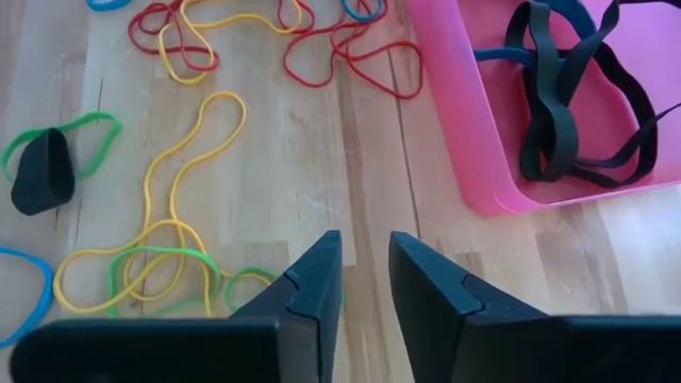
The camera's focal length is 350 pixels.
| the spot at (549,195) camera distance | 255mm |
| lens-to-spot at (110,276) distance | 207mm |
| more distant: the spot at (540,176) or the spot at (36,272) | the spot at (540,176) |
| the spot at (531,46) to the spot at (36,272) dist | 381mm |
